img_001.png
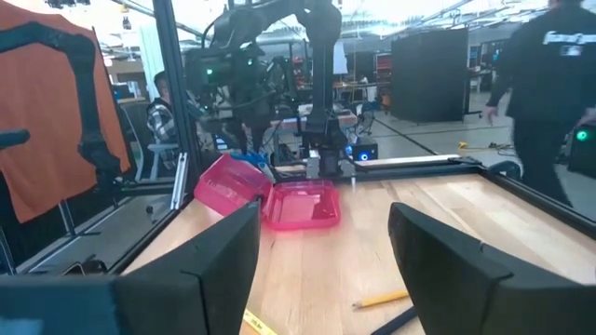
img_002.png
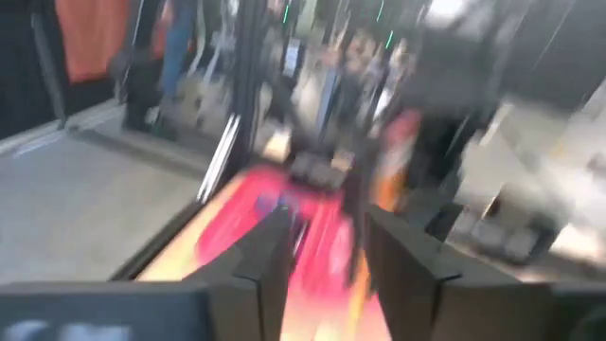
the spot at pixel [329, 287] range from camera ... 426 millimeters
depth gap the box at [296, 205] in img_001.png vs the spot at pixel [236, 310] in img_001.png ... 571 millimeters
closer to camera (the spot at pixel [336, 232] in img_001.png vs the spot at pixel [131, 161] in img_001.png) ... the spot at pixel [336, 232] in img_001.png
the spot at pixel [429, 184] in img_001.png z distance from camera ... 692 millimeters
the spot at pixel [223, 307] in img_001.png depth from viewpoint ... 70 millimeters
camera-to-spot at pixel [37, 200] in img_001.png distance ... 2152 millimeters
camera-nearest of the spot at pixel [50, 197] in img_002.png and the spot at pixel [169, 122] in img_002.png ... the spot at pixel [169, 122] in img_002.png
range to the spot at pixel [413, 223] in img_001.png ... 85 millimeters
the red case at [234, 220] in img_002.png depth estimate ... 494 millimeters
